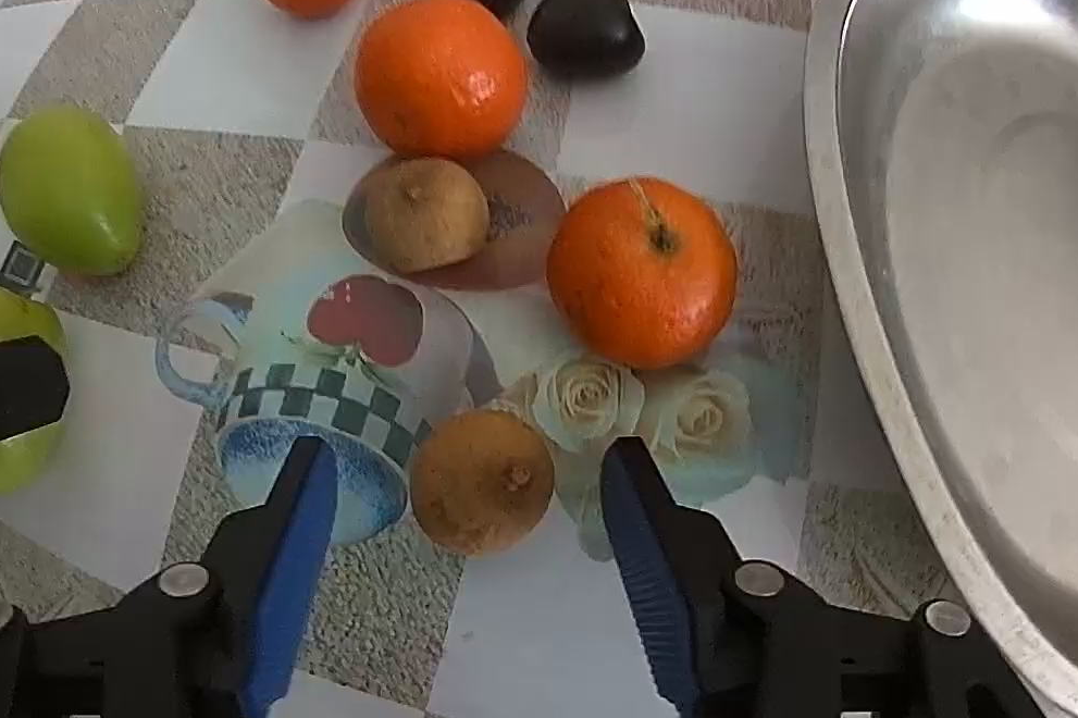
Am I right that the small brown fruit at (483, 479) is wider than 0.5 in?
yes
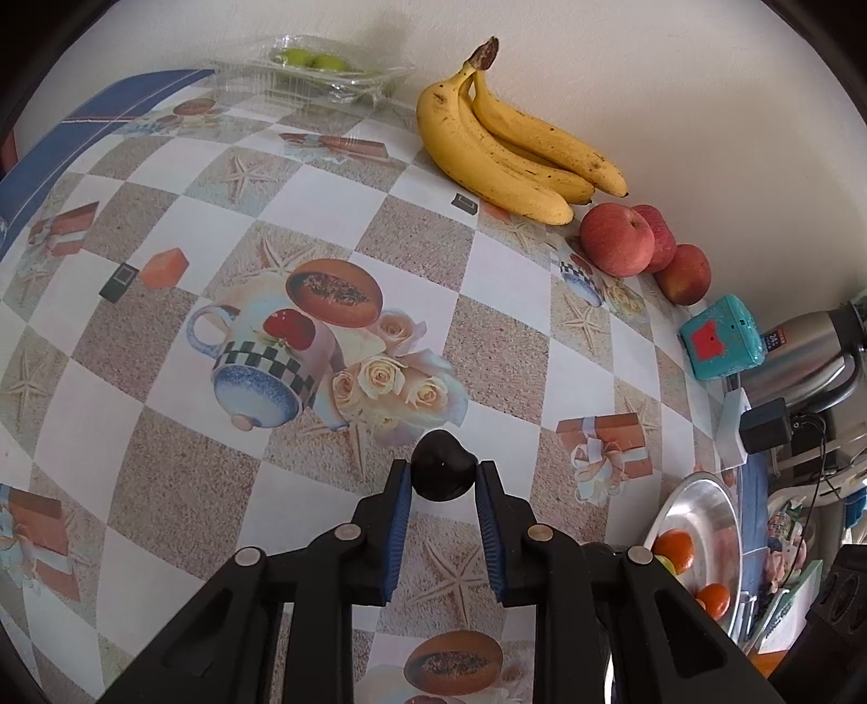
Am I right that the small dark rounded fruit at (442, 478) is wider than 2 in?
no
